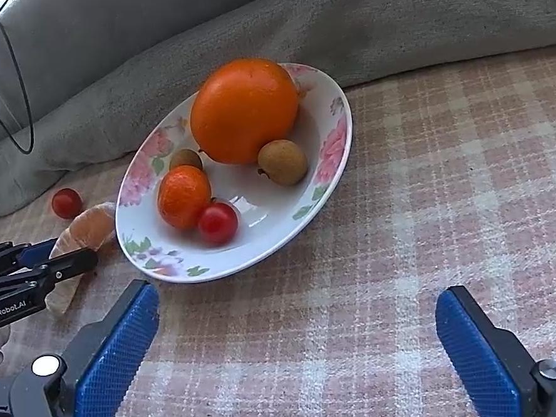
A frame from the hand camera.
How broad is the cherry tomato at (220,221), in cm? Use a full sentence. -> To fit around the cherry tomato at (220,221), the fingers should spread 2.5 centimetres.
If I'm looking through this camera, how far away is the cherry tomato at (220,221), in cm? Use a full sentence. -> The camera is separated from the cherry tomato at (220,221) by 22.8 centimetres.
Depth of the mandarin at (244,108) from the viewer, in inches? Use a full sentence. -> The distance between the lens and the mandarin at (244,108) is 9.0 inches.
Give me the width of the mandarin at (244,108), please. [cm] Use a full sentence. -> Width-wise, the mandarin at (244,108) comes in at 7.4 centimetres.
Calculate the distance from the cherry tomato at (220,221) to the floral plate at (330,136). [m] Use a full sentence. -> In the real scene, the cherry tomato at (220,221) and the floral plate at (330,136) are separated by 0.083 metres, point to point.
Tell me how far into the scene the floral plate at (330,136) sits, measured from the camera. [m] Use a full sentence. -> The floral plate at (330,136) is at a depth of 0.228 metres.
